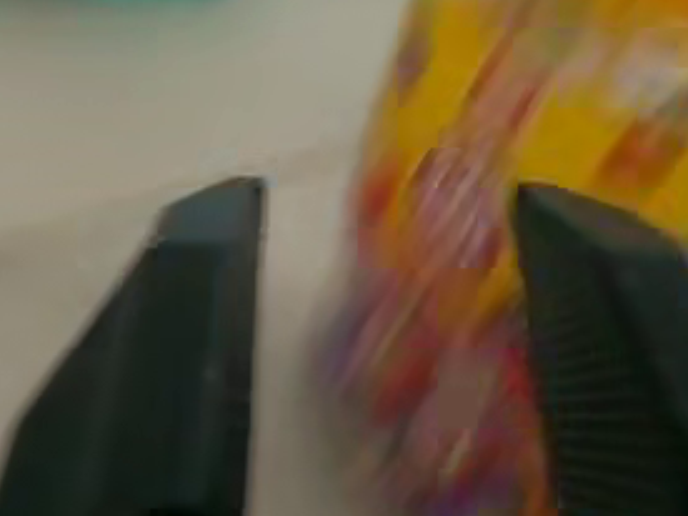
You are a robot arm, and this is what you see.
[INFO] the spot at (x=554, y=434) distance from the spot at (x=674, y=269) (centimeters): 1.9
[INFO] the spot at (x=3, y=472) z distance from camera (centimeters): 7.2
[INFO] the spot at (x=661, y=319) depth (from camera) (centimeters): 7.4
[INFO] the spot at (x=674, y=269) z distance from camera (centimeters): 8.0
